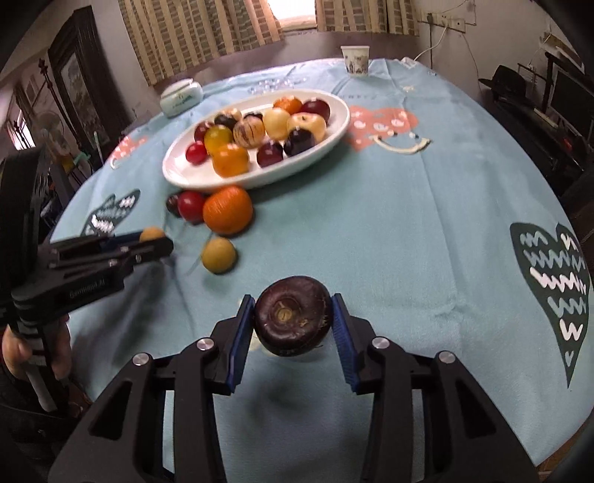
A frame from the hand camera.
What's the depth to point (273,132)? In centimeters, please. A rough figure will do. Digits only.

26

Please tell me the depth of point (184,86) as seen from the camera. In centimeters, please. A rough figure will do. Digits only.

48

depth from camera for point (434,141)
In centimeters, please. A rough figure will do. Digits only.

23

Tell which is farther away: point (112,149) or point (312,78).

point (112,149)

